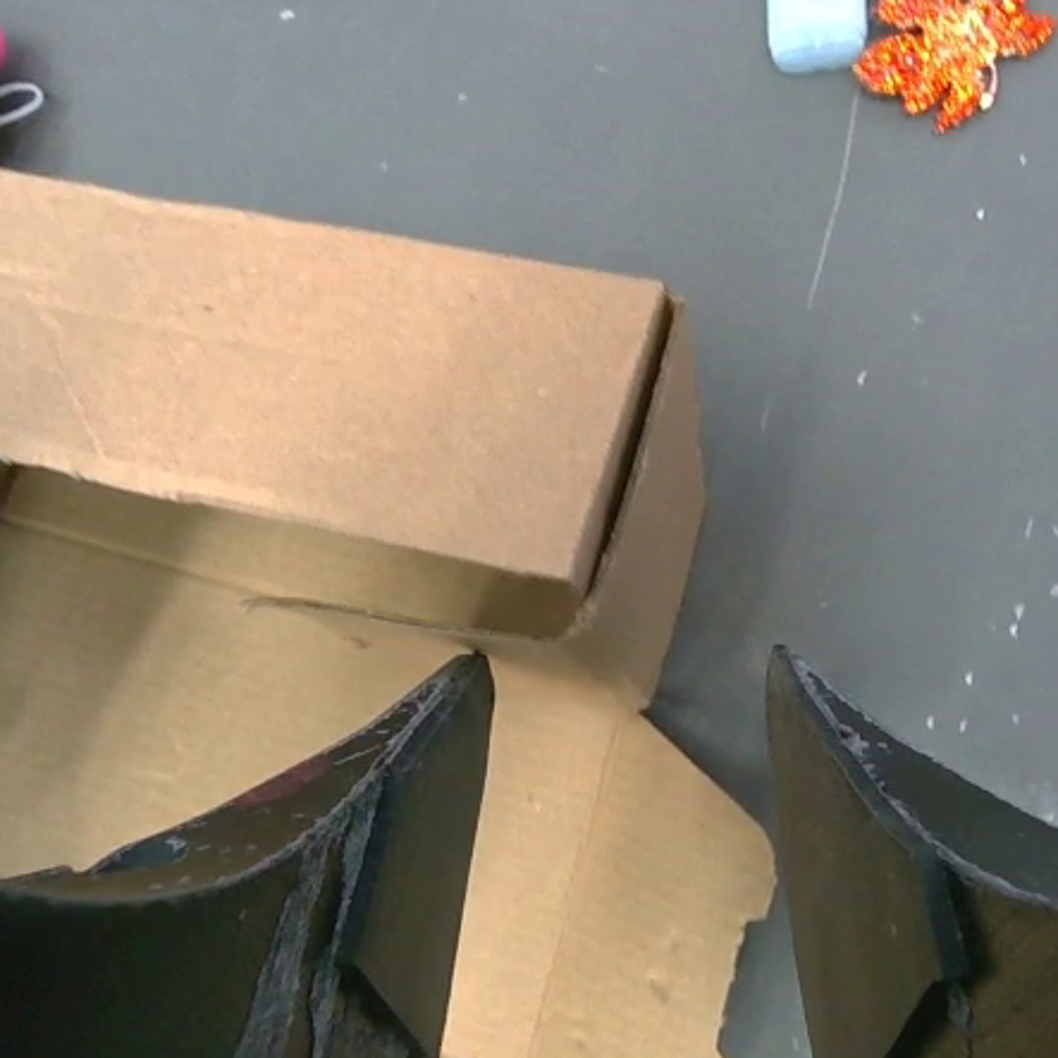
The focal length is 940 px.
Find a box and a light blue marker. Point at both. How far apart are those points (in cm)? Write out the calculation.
Box: pixel (321, 457), depth ≈ 12.4 cm
Light blue marker: pixel (820, 3), depth ≈ 22.1 cm
Difference across the image ≈ 14.5 cm
Depth difference = 22.1 - 12.4 = 9.7 cm
Distance = √(difference across the image² + depth difference²) = √(14.5² + 9.7²) = 17.4 cm
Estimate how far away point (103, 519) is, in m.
0.229
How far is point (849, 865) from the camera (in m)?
0.095
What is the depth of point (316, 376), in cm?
12.8
